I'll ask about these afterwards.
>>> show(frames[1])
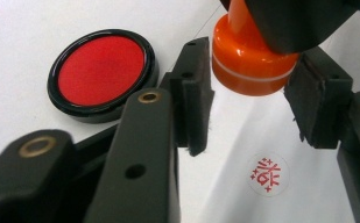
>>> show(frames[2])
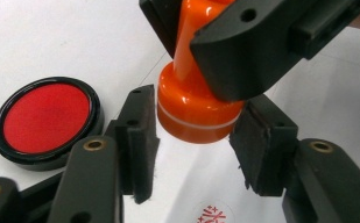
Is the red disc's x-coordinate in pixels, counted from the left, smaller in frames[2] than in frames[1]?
yes
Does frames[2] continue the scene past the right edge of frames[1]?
yes
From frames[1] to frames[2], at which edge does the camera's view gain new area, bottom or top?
top
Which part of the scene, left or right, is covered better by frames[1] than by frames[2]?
left
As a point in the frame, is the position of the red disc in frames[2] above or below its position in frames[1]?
below
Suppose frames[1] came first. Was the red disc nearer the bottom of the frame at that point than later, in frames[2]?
no
